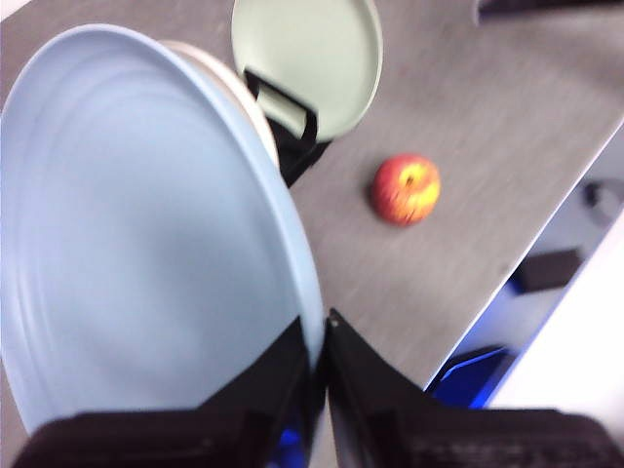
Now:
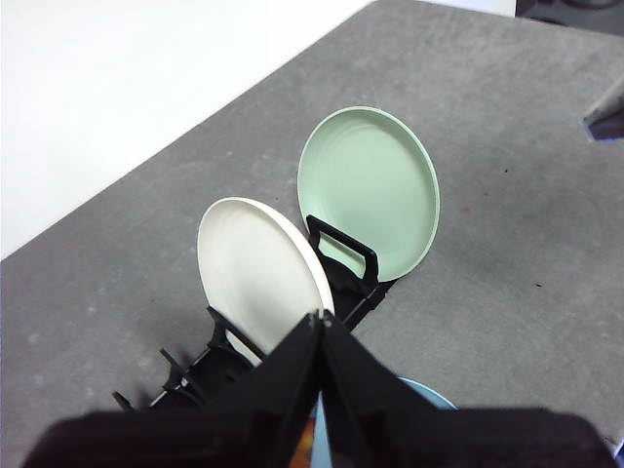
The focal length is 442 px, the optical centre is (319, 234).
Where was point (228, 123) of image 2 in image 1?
out of view
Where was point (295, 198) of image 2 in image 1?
[229, 47]
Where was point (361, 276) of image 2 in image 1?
[299, 136]
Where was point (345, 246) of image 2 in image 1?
[285, 101]
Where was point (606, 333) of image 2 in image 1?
[513, 188]
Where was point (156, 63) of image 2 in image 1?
out of view
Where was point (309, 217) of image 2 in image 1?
[247, 72]
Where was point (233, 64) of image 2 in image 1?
out of view
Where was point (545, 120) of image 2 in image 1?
out of view
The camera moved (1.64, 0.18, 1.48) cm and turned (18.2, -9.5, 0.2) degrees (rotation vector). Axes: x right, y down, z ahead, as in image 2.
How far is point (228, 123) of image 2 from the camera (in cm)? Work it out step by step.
In image 1: out of view, so can't triangulate
Depth: about 82.8 cm
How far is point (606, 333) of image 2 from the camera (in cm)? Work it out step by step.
In image 1: (513, 188)
Lens distortion: small
Corrected for the turn = (513, 188) rotated by (-18.2, 9.5, -0.2) degrees = (613, 332)
Shift in x = 613 - 606 = 7 px, too small to triangulate
Depth: about 44.4 cm
